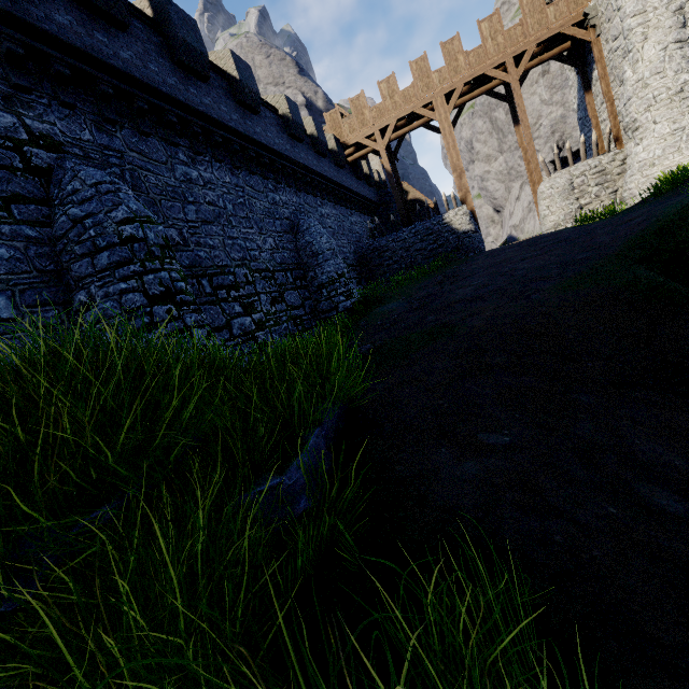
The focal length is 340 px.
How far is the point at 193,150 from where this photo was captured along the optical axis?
1132cm

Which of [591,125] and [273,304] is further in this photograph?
[591,125]

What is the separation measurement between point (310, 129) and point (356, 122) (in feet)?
15.2

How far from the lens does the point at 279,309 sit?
13609 mm

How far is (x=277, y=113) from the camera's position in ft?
54.1

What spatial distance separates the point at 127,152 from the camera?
9.08m

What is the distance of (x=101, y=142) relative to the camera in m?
8.48

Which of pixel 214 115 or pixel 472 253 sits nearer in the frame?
pixel 214 115

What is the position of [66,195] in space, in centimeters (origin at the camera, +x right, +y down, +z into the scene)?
(-567, -304, 702)

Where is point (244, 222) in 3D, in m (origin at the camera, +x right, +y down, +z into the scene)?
(-3.75, -4.61, 12.98)

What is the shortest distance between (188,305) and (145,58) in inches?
308

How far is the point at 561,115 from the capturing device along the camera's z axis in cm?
4000

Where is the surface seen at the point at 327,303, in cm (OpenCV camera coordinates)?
(-78, -194, 1609)

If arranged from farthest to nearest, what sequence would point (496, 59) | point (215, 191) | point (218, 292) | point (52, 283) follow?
point (496, 59)
point (215, 191)
point (218, 292)
point (52, 283)

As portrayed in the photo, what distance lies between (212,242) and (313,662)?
11.4 m

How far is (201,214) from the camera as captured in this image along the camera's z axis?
11008mm

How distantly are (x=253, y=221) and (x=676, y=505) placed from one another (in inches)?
545

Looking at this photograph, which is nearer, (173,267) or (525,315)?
(525,315)

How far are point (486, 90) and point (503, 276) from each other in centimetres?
1842

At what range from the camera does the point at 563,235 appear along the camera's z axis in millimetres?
13789

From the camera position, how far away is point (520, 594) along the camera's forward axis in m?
2.01

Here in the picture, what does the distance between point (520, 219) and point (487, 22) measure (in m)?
34.7

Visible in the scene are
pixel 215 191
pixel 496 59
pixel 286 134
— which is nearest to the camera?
pixel 215 191
